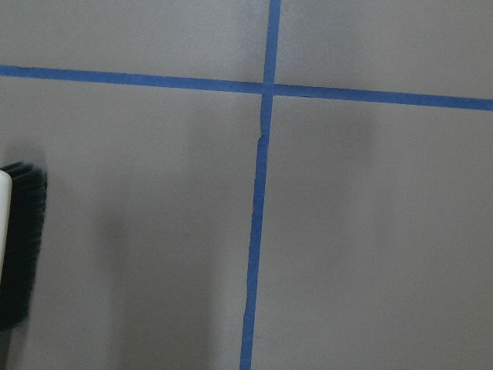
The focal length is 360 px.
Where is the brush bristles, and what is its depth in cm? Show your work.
Position in the image: (19, 247)
Endpoints: (23, 163), (23, 318)
Apparent size = 318 − 163 = 155 px
Actual size ≈ 14.3 cm
Distance from the camera = focal length × actual size ÷ apparent size = 360 × 14.3 ÷ 155 = 33.2 cm
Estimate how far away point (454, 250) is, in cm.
31.9
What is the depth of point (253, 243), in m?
0.324
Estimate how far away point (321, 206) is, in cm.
32.2
